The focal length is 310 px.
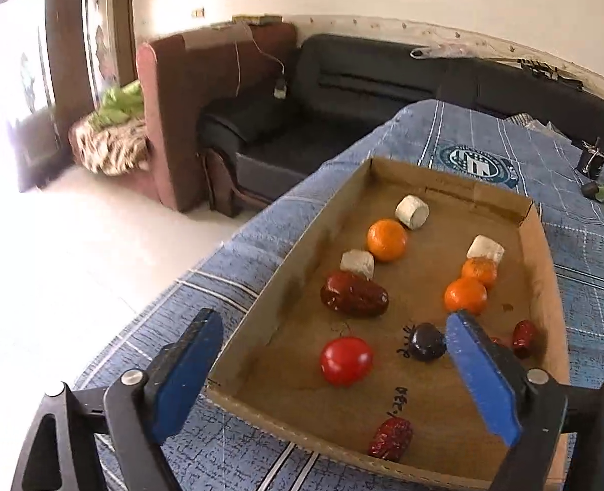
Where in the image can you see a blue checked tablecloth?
[603, 260]

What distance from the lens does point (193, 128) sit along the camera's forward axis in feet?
4.445

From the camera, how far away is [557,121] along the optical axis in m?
0.925

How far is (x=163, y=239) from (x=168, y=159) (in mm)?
393

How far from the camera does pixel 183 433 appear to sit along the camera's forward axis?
0.487 feet

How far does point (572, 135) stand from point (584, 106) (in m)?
0.164

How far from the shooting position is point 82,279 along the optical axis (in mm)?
1234

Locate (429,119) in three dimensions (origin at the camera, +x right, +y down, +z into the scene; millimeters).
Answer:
(253, -252, 546)

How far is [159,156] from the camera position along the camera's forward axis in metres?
1.363

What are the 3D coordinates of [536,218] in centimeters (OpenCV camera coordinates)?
(24.3, -2.4, 25.4)

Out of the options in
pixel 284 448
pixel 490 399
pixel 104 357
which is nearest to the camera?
pixel 490 399

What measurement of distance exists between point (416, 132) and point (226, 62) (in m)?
1.198

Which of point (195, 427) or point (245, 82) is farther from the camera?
point (245, 82)

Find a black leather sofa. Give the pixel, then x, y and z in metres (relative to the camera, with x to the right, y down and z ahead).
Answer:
(387, 89), at (0.393, -0.740, 1.291)

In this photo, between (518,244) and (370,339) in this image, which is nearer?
(370,339)

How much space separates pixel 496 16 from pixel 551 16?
11.79 inches

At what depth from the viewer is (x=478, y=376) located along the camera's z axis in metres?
0.076

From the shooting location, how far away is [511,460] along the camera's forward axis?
39mm

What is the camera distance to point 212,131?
1.336 m
